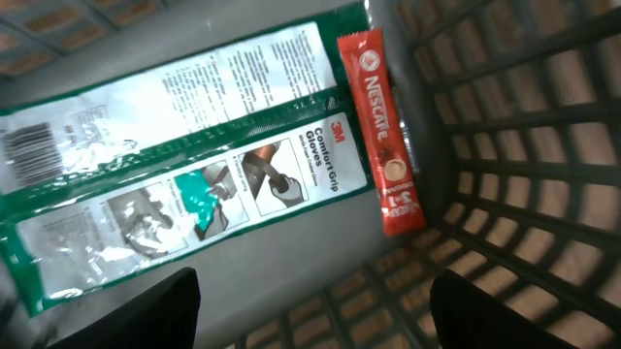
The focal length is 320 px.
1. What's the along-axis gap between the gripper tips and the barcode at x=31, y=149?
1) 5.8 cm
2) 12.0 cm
2
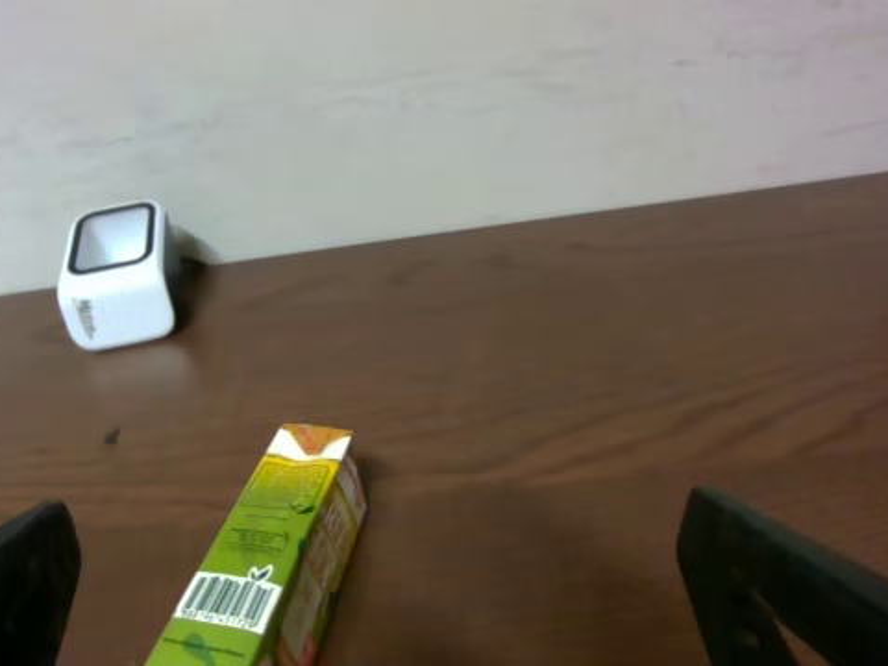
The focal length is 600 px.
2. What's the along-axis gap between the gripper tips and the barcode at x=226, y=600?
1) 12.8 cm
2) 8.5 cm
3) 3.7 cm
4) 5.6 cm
2
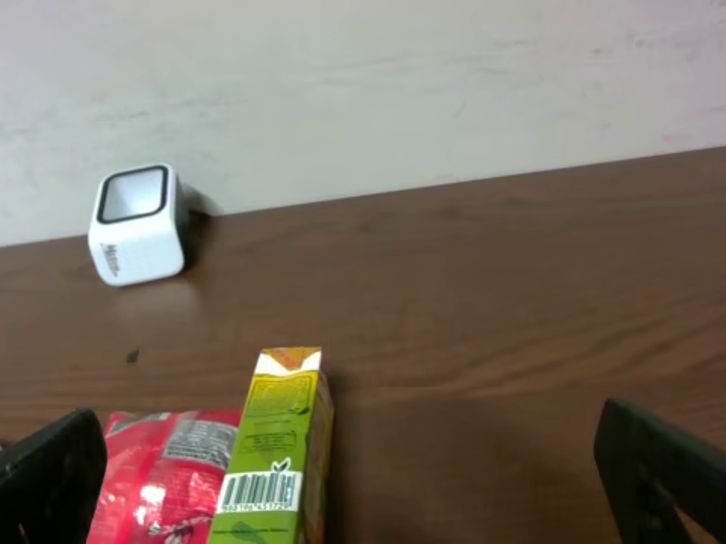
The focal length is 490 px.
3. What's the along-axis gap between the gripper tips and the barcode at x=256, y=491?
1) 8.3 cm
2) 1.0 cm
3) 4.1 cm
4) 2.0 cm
1
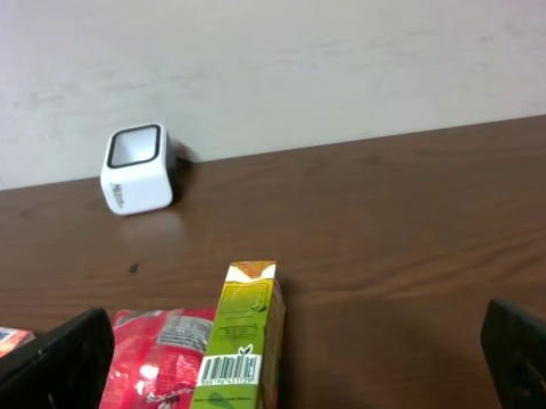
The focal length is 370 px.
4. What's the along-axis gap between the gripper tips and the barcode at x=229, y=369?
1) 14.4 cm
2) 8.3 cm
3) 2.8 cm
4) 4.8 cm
2
